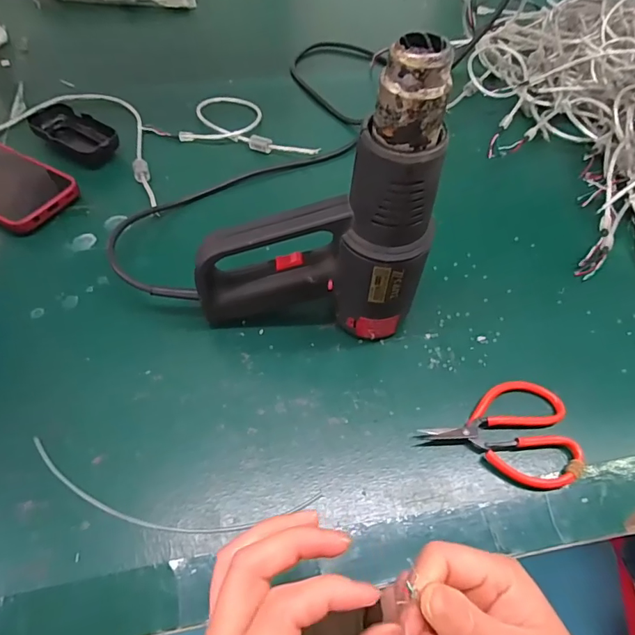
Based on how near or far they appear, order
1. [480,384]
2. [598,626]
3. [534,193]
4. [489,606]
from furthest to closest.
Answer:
[598,626] > [534,193] > [480,384] > [489,606]

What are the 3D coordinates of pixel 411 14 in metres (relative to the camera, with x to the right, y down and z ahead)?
(0.155, -0.499, 0.735)

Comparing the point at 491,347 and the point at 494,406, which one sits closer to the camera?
the point at 494,406

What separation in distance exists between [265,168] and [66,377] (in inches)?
11.76

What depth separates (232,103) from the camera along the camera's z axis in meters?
0.576

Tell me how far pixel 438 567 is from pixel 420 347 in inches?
8.22

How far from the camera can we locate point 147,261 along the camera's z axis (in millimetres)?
439

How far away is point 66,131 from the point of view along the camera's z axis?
0.539m

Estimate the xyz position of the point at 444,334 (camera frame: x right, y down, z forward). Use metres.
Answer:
(0.114, 0.015, 0.400)

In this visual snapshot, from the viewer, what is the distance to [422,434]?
34.5cm

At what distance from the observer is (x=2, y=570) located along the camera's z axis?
0.288 m

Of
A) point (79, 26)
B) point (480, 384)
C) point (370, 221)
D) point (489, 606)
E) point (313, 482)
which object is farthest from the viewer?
point (79, 26)

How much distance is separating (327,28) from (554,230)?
0.506 m

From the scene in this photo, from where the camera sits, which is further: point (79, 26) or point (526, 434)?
point (79, 26)

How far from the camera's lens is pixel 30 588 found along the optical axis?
285mm

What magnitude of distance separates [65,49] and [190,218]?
416 millimetres

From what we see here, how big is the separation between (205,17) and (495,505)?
0.802 meters

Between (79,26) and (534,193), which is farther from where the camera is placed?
(79,26)

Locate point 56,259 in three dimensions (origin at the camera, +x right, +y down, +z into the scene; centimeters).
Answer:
(-25.5, -5.7, 43.5)

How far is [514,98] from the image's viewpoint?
575 millimetres

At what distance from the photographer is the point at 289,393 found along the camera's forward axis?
1.195 feet

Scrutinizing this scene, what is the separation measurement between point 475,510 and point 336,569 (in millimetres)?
106

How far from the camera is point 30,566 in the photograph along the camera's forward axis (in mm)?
291
